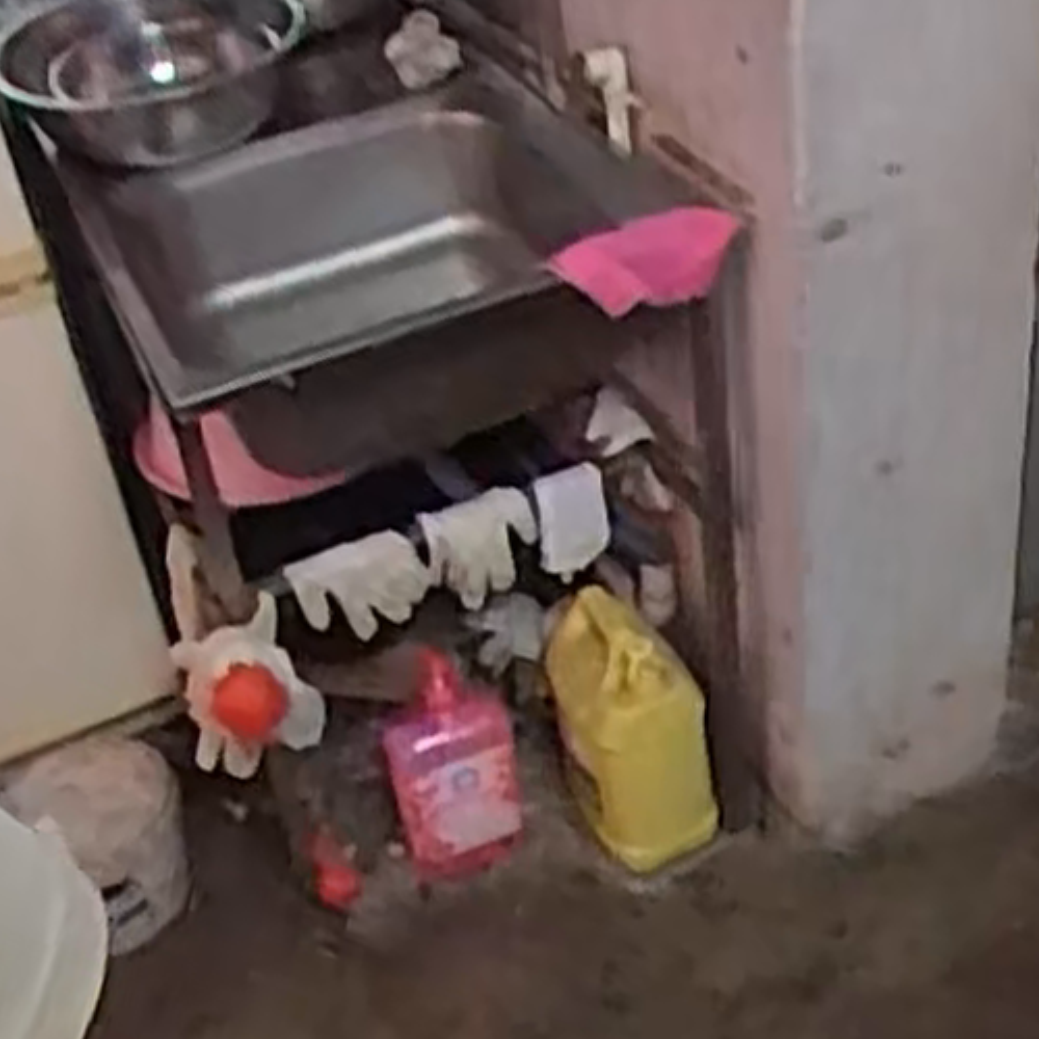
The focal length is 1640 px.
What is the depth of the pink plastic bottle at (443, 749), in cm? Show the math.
Opposite edges: (427, 649), (475, 866)
Physical span ~ 24.4 cm
Apparent span = sqrt((475 - 427)**2 + (866 - 649)**2) = 222 px
Distance from the camera = focal length * physical span / apparent span = 1640 * 24.4 / 222 = 180.3 cm
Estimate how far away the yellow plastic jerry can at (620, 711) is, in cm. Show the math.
Opposite edges: (590, 585), (650, 872)
Physical span ~ 31.9 cm
Apparent span = sqrt((650 - 590)**2 + (872 - 585)**2) = 293 px
Distance from the camera = focal length * physical span / apparent span = 1640 * 31.9 / 293 = 178.6 cm
